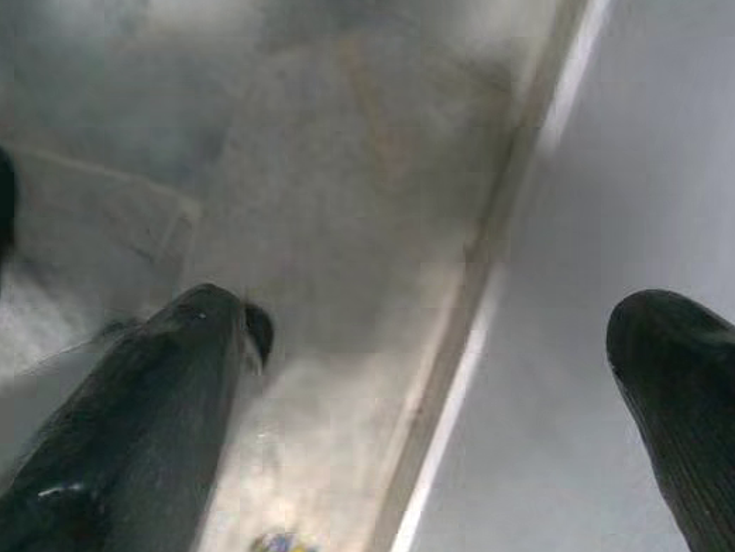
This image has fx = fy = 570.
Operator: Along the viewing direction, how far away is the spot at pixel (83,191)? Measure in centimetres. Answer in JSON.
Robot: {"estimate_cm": 59.6}
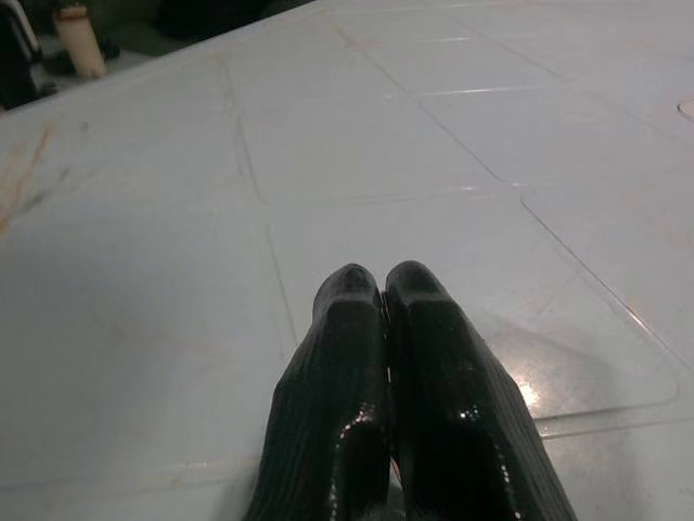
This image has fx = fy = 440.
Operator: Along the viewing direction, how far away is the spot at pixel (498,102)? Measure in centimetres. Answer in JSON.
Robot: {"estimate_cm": 26.3}
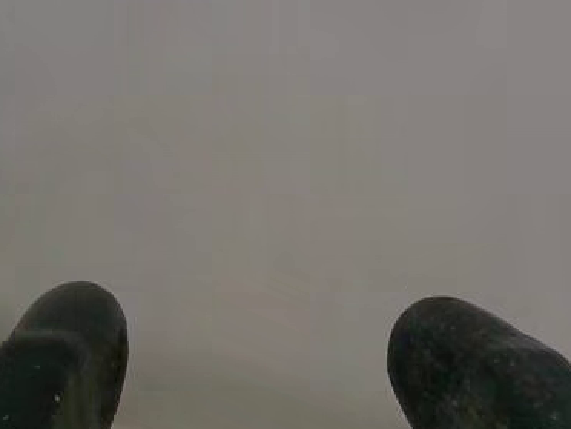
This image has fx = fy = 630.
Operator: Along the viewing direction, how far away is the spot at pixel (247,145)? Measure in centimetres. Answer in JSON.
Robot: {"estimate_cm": 28.7}
